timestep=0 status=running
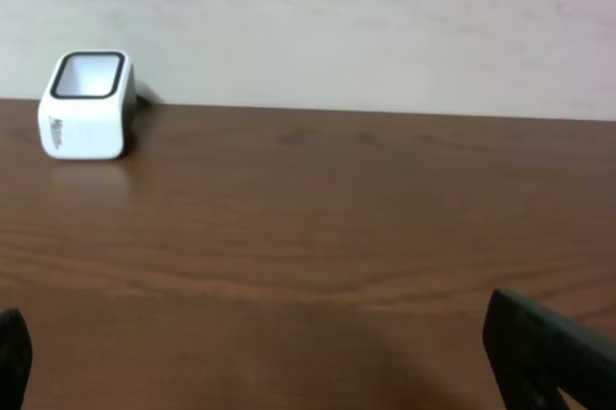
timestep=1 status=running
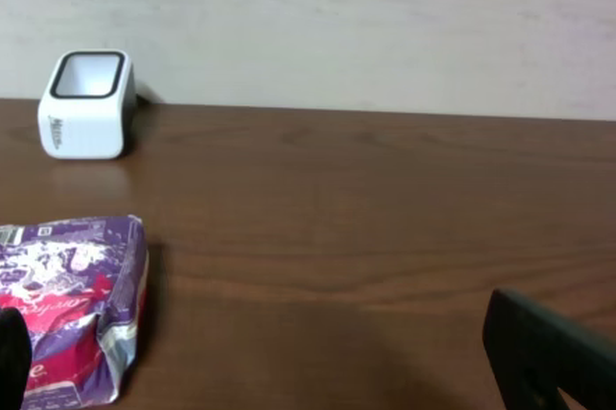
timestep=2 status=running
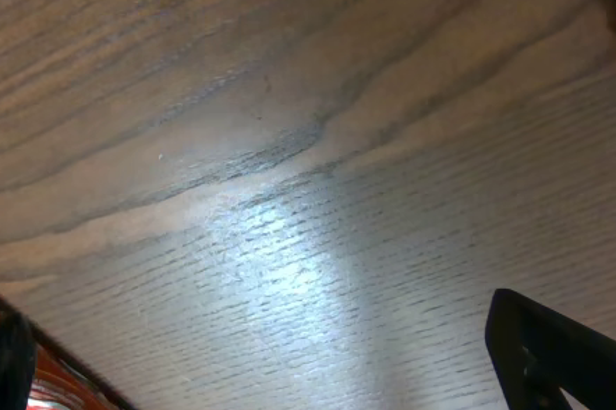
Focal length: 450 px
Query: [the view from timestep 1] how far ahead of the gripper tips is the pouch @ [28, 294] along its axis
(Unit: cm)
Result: 11.5
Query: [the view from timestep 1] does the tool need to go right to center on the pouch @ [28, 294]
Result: No.
